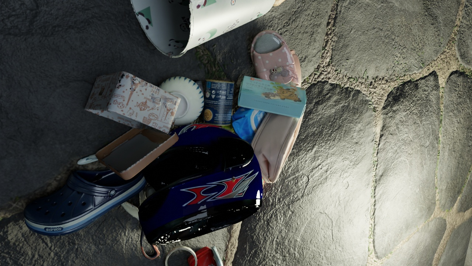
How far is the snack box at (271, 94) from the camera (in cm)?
88.9
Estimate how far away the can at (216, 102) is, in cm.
85.9
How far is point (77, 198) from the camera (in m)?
0.66
